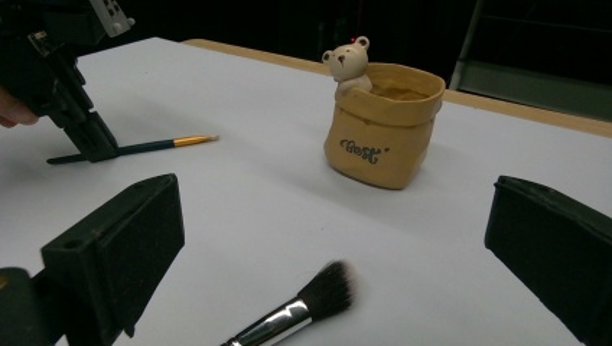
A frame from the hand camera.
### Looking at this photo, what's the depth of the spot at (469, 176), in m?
0.263 m

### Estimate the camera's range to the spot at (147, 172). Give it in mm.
271 mm

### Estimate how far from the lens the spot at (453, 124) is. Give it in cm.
33.8 cm

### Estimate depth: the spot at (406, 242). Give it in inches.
8.1 in

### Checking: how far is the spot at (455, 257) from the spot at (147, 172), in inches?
9.8 in

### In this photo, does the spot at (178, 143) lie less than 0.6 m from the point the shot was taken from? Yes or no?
yes

